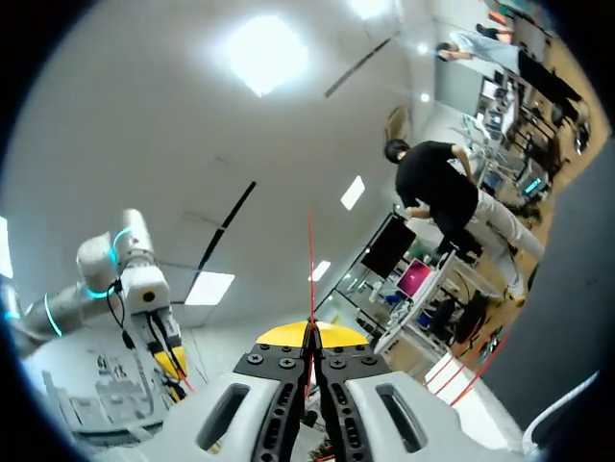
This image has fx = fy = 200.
What distance separates the spot at pixel (218, 272) from the camera?
=> 7.8 feet.
Compute the depth of the spot at pixel (276, 125) in camera coordinates.
=> 5.8 feet.
What distance is the spot at pixel (267, 279) from the camera at?
=> 11.3 feet.
